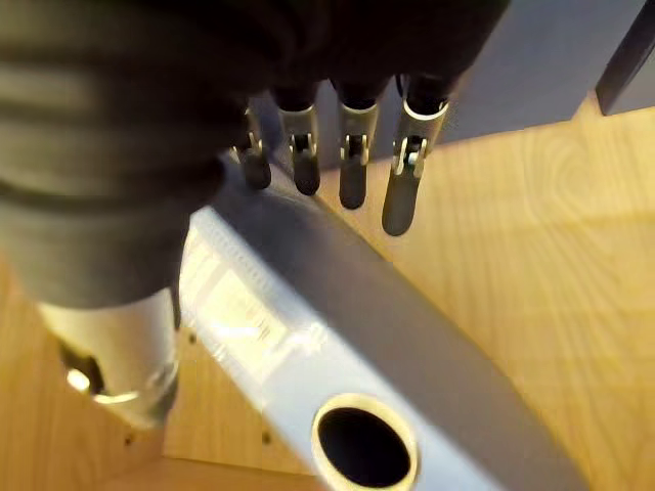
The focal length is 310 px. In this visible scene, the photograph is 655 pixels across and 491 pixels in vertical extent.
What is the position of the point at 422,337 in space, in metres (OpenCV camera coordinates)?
(0.061, 0.047, 0.182)

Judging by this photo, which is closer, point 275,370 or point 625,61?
point 275,370

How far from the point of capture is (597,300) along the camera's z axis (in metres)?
0.28

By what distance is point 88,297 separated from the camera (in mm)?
60

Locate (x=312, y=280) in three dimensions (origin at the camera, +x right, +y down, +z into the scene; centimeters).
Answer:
(-0.2, 1.1, 13.9)

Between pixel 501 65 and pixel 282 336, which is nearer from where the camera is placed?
pixel 282 336

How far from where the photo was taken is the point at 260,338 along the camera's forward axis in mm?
127

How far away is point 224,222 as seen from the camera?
130 mm

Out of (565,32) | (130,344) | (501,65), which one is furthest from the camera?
(501,65)

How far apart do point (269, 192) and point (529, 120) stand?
0.30m

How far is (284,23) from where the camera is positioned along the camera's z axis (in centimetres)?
5.0

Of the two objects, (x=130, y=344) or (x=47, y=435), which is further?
(x=47, y=435)

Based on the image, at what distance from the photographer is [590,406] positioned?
25.5 cm

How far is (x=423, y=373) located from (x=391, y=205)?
0.08 meters

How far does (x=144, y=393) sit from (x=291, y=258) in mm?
78

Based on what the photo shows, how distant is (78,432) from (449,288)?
0.41 m

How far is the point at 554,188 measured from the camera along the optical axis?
12.39 inches

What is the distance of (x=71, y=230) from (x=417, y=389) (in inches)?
4.75

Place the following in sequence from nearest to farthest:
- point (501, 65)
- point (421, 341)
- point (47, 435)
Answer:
point (421, 341) → point (501, 65) → point (47, 435)

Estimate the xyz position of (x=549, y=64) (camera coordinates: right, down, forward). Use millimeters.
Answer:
(195, -161, 257)

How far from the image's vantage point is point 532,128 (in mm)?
335

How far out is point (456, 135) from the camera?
0.35 m

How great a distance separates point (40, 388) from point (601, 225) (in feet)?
1.83
